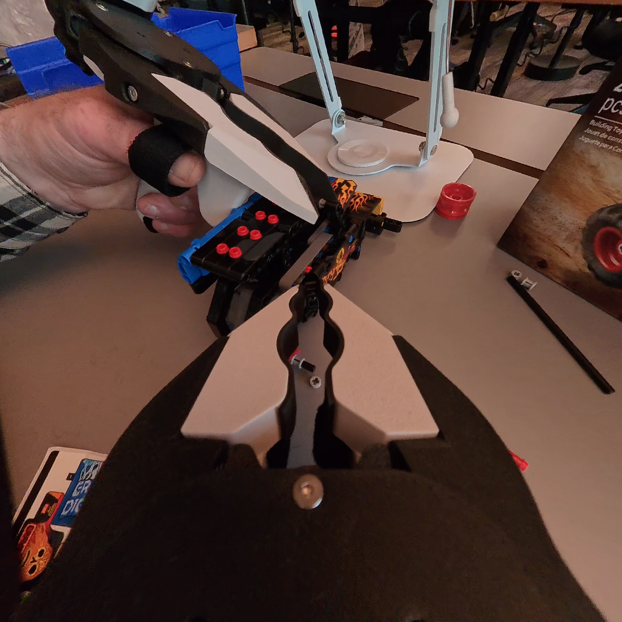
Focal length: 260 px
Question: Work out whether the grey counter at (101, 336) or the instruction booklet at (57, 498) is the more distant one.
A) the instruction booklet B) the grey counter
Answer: B

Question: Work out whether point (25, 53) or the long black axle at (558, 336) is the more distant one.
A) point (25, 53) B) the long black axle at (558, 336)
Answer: A

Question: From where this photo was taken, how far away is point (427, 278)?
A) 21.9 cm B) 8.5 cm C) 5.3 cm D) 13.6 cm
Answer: A

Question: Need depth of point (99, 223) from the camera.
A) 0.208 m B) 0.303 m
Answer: B

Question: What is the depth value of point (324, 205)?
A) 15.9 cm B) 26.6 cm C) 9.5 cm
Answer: A

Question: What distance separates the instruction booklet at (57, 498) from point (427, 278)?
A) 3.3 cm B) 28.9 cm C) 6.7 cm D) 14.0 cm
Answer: B

